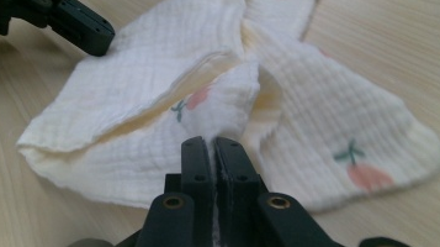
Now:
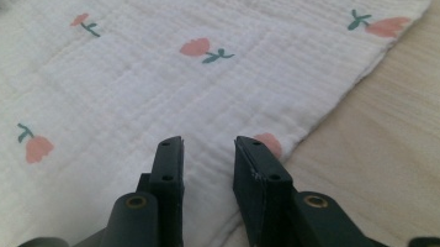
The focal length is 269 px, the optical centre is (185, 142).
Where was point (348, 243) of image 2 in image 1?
on the gripper
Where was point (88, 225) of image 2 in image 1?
hidden
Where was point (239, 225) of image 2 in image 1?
moved
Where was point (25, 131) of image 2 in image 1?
moved
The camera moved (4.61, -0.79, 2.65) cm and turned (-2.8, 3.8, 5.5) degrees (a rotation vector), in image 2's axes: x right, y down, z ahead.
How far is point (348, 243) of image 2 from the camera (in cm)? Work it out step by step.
Match in image 1: it moves with the camera, so can't triangulate
Depth by eye ≈ 5.3 cm
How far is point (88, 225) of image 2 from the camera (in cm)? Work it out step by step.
Match in image 1: hidden, so can't triangulate
Depth by eye ≈ 9.6 cm
